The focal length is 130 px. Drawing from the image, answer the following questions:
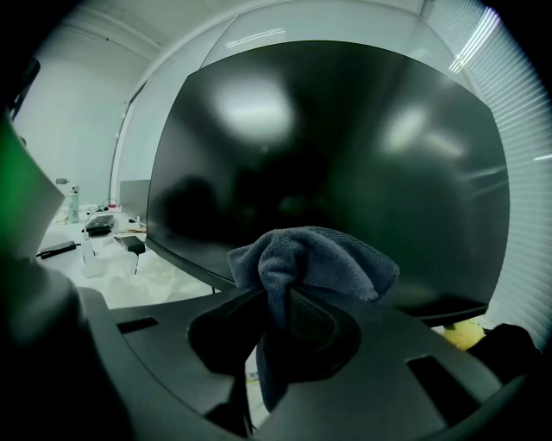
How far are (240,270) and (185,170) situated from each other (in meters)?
0.158

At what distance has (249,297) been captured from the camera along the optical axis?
0.262 ft

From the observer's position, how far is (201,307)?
0.060 m

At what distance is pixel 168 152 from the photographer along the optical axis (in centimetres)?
16.4

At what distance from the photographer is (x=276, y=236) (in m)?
0.097

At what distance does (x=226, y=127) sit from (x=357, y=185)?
16.2cm

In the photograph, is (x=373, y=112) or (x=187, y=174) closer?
(x=373, y=112)

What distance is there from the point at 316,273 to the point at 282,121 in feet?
0.490

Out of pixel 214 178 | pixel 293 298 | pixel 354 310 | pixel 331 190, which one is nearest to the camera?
pixel 354 310

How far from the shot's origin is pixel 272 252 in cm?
9.6

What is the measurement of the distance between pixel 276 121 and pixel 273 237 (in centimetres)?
12.0

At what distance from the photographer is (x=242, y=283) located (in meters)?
0.106

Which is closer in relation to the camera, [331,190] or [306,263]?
[306,263]

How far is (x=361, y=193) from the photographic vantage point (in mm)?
110

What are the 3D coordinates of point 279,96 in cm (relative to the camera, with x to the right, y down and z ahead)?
(0.3, -13.9, 11.7)

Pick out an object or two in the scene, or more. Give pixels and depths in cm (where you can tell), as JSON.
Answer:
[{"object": "cloth", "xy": [315, 263], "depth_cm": 9.4}, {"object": "monitor", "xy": [328, 164]}]

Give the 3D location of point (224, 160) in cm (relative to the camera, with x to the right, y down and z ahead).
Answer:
(-6.1, -6.7, 14.0)

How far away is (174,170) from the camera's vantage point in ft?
0.531
